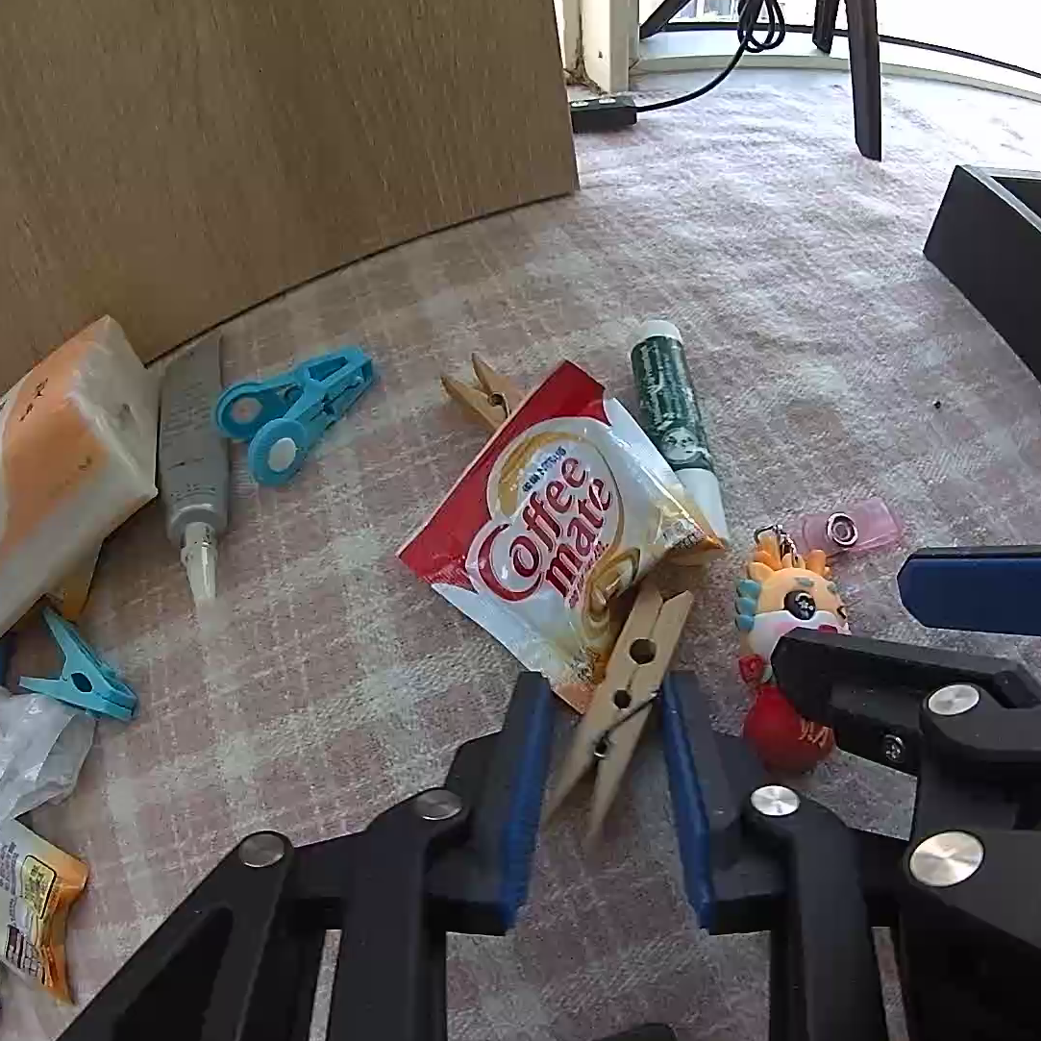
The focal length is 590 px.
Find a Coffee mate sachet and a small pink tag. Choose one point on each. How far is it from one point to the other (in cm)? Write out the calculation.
Coffee mate sachet: pixel (560, 538), depth ≈ 12.8 cm
Small pink tag: pixel (844, 526), depth ≈ 14.7 cm
Offset in the image plane ≈ 7.2 cm
Depth offset = 14.7 - 12.8 = 1.9 cm
Straight-line distance = √(offset in the image plane² + depth offset²) = √(7.2² + 1.9²) = 7.4 cm
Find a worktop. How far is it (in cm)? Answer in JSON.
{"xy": [810, 346], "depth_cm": 17.6}
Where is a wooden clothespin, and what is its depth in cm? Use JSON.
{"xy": [623, 702], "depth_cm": 12.1}
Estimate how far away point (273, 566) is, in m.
0.142
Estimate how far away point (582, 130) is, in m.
0.246
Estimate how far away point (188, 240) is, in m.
0.157
